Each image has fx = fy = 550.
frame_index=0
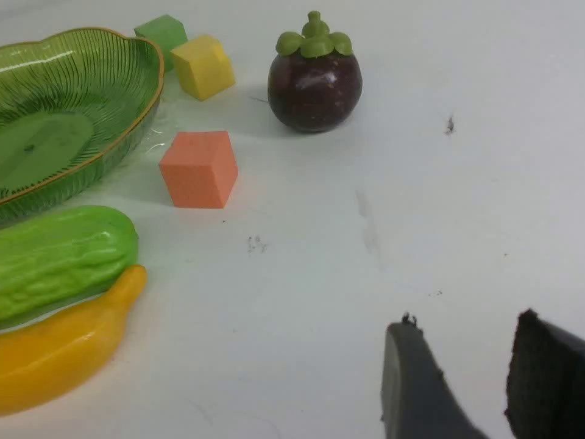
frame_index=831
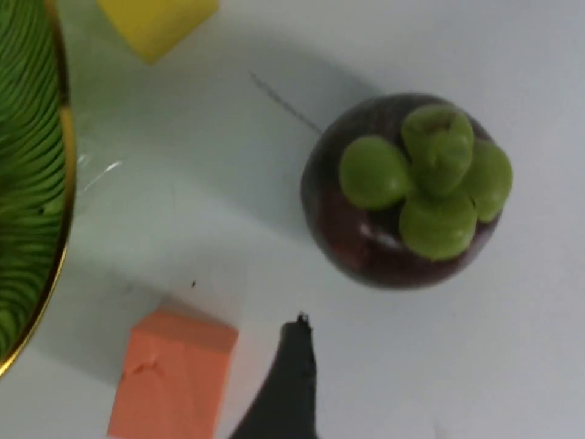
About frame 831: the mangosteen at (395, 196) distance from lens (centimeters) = 15.9
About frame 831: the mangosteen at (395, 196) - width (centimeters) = 6.2
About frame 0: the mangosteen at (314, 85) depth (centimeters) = 35.3
